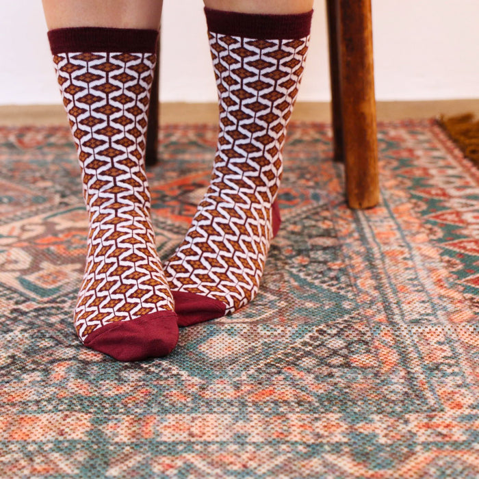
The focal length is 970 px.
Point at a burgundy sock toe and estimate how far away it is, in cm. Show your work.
Pixel: (137, 337)
Edge pixels: (85, 345), (178, 330)
Apparent size = √((178 - 85)² + (345 - 330)²) = 94 px
True size ≈ 8.4 cm
Depth = focal length · true size / apparent size = 970 · 8.4 / 94 = 86.7 cm
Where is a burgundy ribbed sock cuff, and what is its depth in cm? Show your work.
Pixel: (102, 40)
Edge pixels: (49, 39), (156, 40)
Apparent size = √((156 - 49)² + (40 - 39)²) = 107 px
True size ≈ 10.2 cm
Depth = focal length · true size / apparent size = 970 · 10.2 / 107 = 92.5 cm
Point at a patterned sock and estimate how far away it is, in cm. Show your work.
Pixel: (114, 191)
Edge pixels: (95, 27), (131, 358)
Apparent size = √((131 - 95)² + (358 - 27)²) = 333 px
True size ≈ 32.2 cm
Depth = focal length · true size / apparent size = 970 · 32.2 / 333 = 93.8 cm
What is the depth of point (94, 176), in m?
0.968
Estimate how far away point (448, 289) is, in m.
0.984
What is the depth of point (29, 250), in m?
1.104
